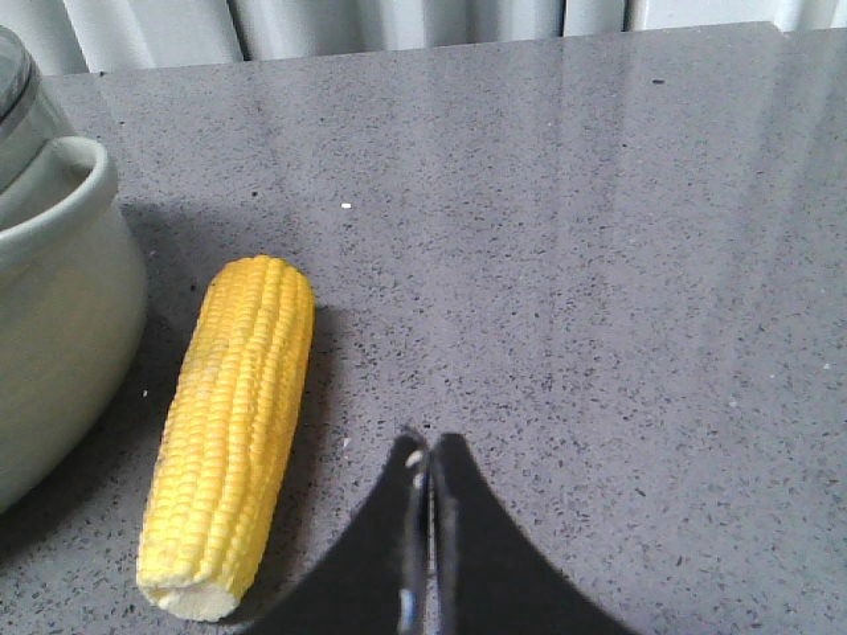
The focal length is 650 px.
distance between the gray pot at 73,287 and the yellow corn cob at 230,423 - 3.3 inches
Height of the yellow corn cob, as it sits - 2.0 inches
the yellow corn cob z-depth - 9.3 inches
